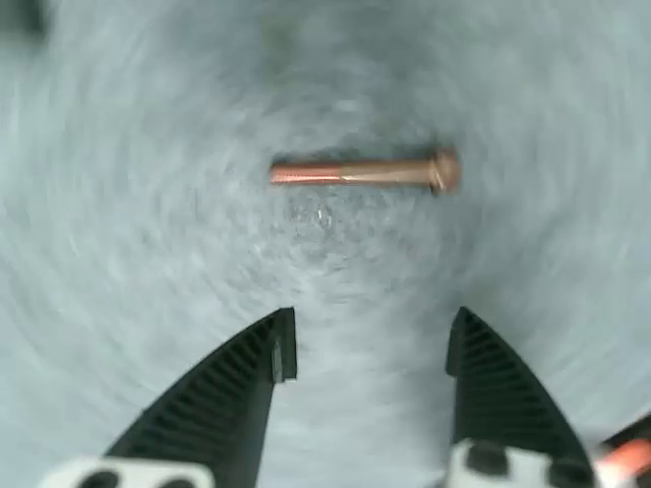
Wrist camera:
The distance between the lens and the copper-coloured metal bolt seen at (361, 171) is 6 inches.
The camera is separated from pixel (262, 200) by 7 inches.
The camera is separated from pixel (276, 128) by 6 inches.
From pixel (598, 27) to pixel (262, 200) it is 5 inches.
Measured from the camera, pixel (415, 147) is 6 inches away.
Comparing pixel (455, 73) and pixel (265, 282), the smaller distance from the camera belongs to pixel (455, 73).
